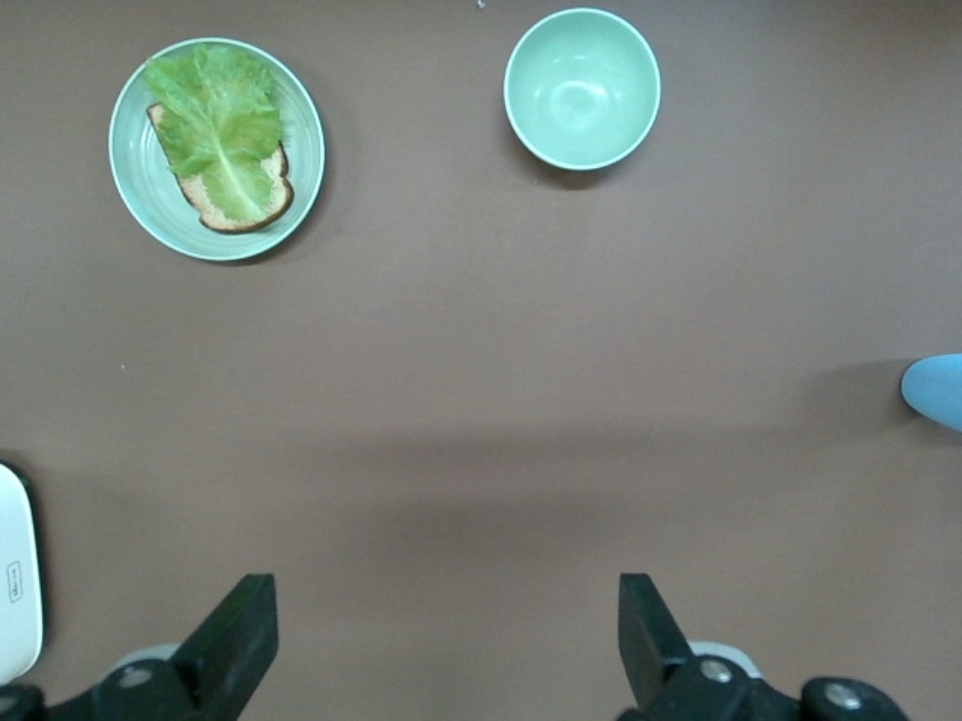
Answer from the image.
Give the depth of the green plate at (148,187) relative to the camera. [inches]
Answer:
Somewhere near 21.6 in.
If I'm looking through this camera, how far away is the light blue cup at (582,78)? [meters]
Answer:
The depth is 0.534 m.
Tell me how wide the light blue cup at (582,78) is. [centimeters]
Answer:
I'd say 13.5 cm.
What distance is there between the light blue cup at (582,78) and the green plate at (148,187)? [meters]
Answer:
My estimate is 0.420 m.
